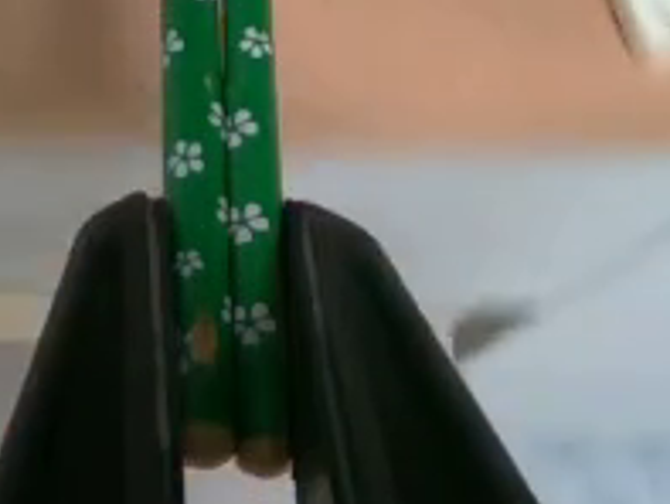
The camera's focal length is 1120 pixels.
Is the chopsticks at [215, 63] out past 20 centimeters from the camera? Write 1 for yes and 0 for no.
0
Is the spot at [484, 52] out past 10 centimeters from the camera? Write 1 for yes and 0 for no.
1
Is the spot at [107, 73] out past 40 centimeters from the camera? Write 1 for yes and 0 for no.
0
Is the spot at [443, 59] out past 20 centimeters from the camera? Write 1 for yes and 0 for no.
1
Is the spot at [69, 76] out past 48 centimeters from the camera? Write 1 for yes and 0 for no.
0
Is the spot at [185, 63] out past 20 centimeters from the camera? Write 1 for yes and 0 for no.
0
